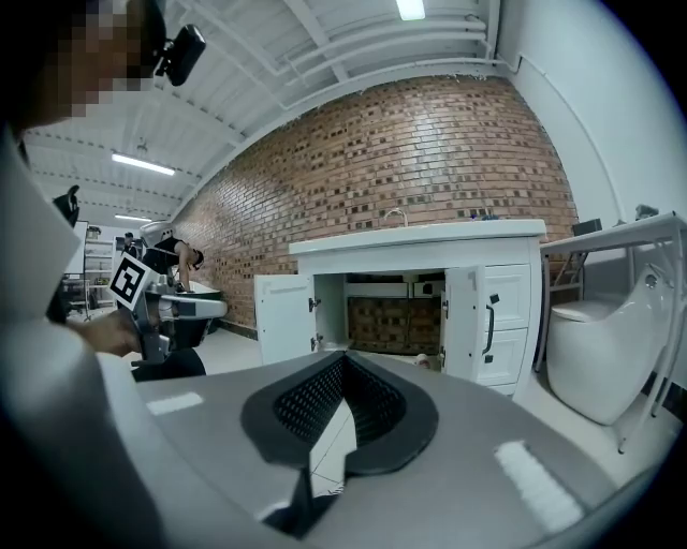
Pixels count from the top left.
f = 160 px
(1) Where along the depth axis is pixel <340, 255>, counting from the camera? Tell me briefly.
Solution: 66 centimeters, roughly.
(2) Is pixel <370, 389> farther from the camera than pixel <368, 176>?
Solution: No.
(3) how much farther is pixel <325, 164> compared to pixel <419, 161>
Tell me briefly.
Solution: Estimated 30 centimeters.
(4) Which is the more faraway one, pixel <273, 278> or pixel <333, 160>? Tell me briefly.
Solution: It's pixel <333, 160>.
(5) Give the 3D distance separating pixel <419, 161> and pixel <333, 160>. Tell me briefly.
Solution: Looks like 69 centimeters.
